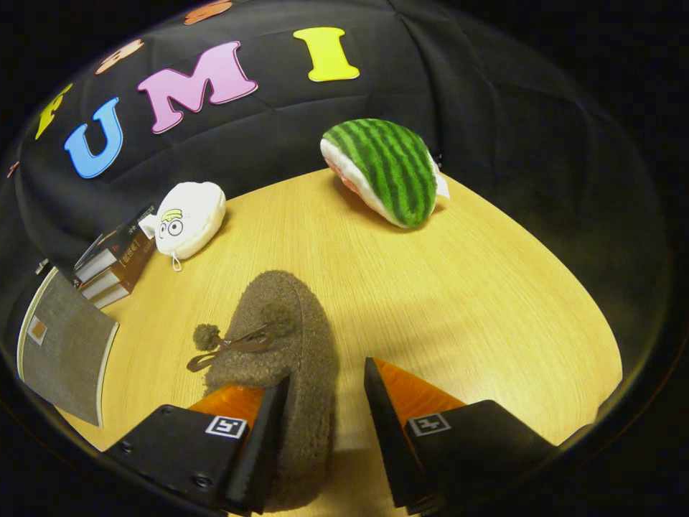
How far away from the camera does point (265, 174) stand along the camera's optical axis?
663 mm

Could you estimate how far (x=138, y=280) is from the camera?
36.0 centimetres

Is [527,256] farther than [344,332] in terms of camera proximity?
Yes

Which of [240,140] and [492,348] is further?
[240,140]

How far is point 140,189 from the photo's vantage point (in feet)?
1.73

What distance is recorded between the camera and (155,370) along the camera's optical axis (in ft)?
0.61

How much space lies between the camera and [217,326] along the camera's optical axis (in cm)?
22.8

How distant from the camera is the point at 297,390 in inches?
4.43

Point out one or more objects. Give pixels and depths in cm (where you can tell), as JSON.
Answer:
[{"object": "worktop", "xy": [474, 301], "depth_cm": 20.0}, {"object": "fuzzy brown shoe", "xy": [283, 359]}]

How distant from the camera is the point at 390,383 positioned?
0.340ft

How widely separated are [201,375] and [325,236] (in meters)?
0.26

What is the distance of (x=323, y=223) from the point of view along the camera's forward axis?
354 millimetres

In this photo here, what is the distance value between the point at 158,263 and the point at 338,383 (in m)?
0.47

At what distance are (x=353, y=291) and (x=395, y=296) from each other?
0.04 meters

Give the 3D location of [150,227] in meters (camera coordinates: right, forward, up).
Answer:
(-0.392, 0.355, 0.079)

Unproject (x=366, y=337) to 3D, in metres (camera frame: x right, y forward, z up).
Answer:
(0.020, 0.193, -0.078)

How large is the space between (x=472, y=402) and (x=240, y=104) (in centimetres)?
83.4

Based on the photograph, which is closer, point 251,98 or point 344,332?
point 344,332
